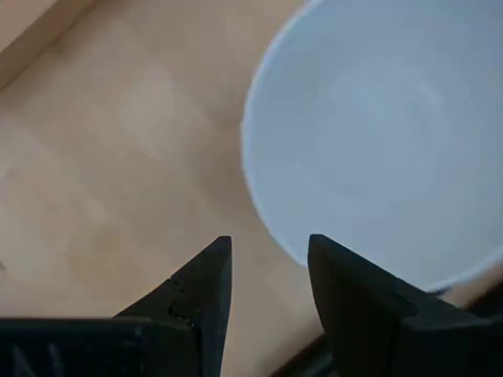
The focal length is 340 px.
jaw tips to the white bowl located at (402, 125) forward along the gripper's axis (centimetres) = 12.1
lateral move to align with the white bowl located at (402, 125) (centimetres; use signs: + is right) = 9.6
